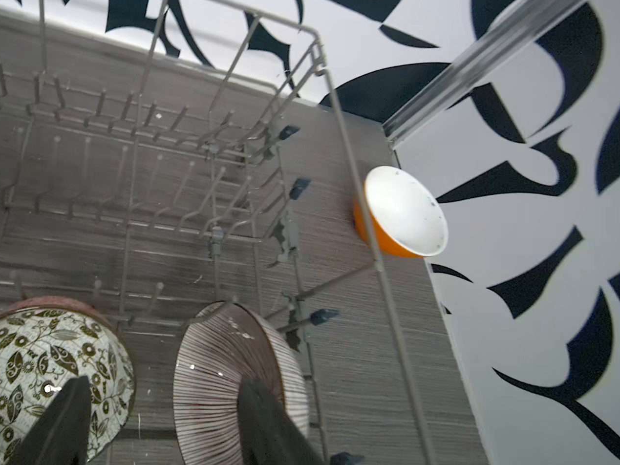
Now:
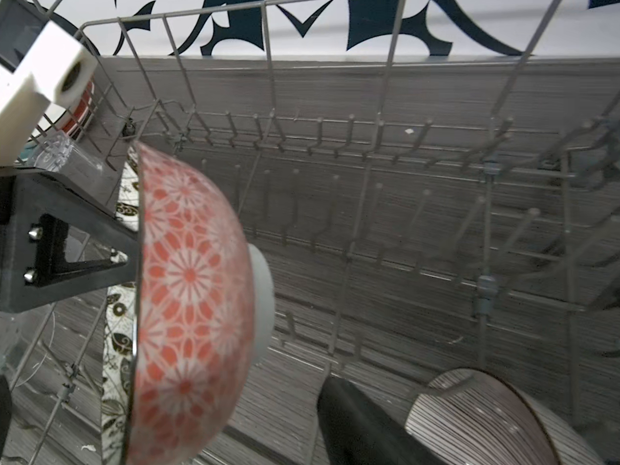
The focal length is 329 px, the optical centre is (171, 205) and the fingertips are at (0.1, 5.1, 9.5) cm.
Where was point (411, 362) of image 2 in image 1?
[177, 301]
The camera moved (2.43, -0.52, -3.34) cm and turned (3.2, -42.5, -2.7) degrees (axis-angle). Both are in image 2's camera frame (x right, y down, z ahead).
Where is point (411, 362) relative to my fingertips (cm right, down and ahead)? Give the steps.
In image 1: (177, 301)
Lens distortion: small
Corrected for the turn = (177, 301) rotated by (-3.2, 42.5, 2.7) degrees = (479, 370)
Disparity in x = 479 - 411 = 68 px
Pixels from centre = 479 - 171 = 308 px
Depth = (focal length · move right - pixels from centre · move ahead) / disparity = (329 · 2.43 - 308 · (-3.34)) / 68 = (799.47 - (-1028.72)) / 68 = 1828.19 / 68 = 26.9 cm
Right of the camera ≈ 19.8 cm
Down from the camera ≈ 12.0 cm
Offset = (right, down, depth) - fingertips = (19.8, 12.0, 26.9) - (0.1, 5.1, 9.5) = (19.7, 6.9, 17.4) cm
Between the fingers? no
